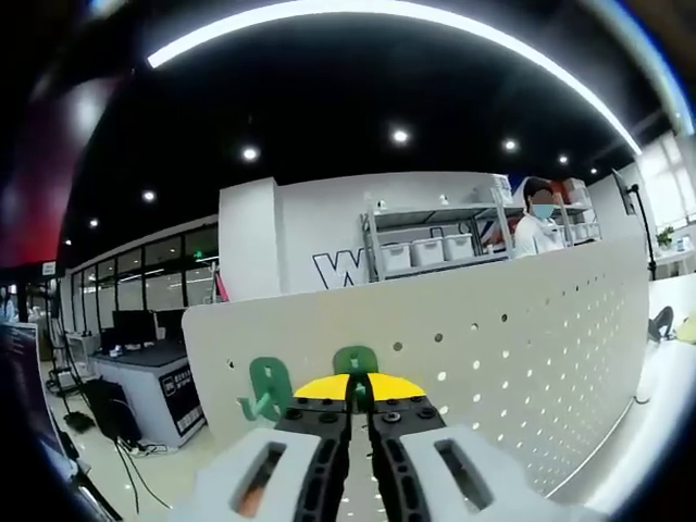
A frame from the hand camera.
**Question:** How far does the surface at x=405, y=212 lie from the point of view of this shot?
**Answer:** 2.13 m.

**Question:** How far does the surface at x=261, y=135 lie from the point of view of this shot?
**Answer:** 2.14 m.

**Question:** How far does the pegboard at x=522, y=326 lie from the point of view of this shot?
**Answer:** 0.13 m.

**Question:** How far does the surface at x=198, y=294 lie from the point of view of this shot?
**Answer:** 2.84 m.

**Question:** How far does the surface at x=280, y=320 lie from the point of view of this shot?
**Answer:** 0.12 m.

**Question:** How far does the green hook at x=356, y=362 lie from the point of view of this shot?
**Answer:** 0.12 m.

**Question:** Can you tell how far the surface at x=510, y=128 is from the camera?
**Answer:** 2.22 m.

